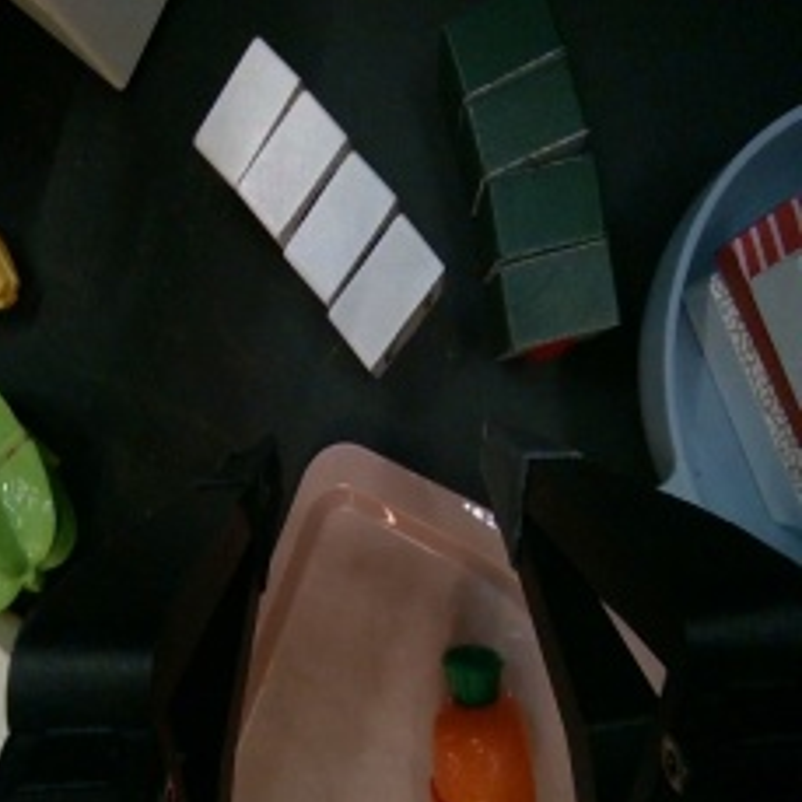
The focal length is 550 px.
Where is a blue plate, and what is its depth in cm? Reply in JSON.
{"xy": [709, 460], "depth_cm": 19.6}
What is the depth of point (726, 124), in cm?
20.3
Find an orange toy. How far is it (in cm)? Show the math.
Pixel: (467, 740)
Endpoints: (436, 740), (527, 740)
Size in pixels = 527 − 436 = 91 px
Actual size ≈ 3.0 cm
Depth = focal length × actual size / size in pixels = 550 × 3.0 / 91 = 18.1 cm
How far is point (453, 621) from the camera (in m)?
0.209
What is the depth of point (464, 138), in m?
0.195
